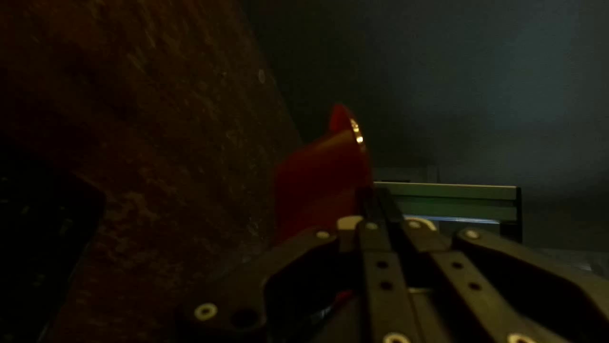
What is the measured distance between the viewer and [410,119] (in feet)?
5.80

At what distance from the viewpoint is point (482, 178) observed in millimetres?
2043

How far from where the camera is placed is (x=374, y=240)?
11.6 centimetres

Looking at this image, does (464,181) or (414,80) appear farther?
(464,181)

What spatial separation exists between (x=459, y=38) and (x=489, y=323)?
4.842 feet

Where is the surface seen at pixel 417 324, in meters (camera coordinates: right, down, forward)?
(0.025, 0.034, 0.078)

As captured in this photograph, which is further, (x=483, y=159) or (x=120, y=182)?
(x=483, y=159)

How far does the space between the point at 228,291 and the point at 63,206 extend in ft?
0.26

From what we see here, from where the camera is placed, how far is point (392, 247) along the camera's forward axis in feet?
0.39

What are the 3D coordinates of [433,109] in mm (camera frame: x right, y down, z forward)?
(605, -303, 1673)

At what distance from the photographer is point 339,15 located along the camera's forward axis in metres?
1.37

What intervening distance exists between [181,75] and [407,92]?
1528 mm

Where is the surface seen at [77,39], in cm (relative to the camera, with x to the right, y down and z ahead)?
(-10.1, -5.9, 15.4)

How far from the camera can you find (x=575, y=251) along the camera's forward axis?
2.04 metres

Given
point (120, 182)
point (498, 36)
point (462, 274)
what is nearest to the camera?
point (462, 274)

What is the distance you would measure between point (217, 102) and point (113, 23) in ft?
0.33

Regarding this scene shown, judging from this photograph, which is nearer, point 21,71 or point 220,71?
point 21,71

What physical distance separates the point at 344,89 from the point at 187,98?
5.034 feet

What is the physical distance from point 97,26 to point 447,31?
1.40 metres

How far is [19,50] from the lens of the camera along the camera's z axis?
131 millimetres

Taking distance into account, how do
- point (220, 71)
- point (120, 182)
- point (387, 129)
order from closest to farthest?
point (120, 182) → point (220, 71) → point (387, 129)

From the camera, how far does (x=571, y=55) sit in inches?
50.76

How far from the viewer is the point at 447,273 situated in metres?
0.09
